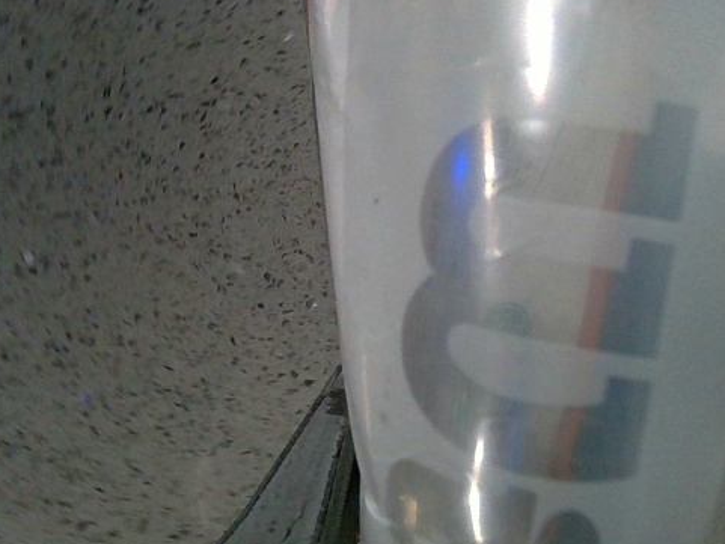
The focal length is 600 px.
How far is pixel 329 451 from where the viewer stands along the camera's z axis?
2.97 inches

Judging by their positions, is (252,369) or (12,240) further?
(252,369)

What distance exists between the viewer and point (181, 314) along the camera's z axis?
176mm

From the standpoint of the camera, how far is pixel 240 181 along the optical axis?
0.178 metres

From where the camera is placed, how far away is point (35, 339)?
16.5 centimetres

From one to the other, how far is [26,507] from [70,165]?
0.316 feet

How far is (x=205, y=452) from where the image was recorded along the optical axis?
18.0 cm

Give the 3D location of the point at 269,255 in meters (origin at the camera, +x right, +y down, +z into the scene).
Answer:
(-0.028, -0.005, 0.182)

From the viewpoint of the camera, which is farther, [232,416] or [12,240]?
[232,416]

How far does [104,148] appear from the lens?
0.167 metres

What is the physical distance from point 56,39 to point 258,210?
0.239 ft

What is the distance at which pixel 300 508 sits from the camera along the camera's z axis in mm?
68

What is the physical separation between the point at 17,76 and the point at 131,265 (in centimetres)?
6.0

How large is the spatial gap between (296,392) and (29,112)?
0.111 m

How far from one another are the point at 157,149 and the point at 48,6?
4.8 centimetres

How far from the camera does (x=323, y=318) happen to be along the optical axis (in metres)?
0.187

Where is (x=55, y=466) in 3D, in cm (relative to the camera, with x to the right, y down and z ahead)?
(-8.7, 5.5, 16.9)

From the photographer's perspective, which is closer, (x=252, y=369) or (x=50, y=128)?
(x=50, y=128)

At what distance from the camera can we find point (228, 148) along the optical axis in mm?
177

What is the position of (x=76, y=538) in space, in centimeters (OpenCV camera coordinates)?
(-8.1, 7.6, 17.1)

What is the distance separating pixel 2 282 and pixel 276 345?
7.8cm
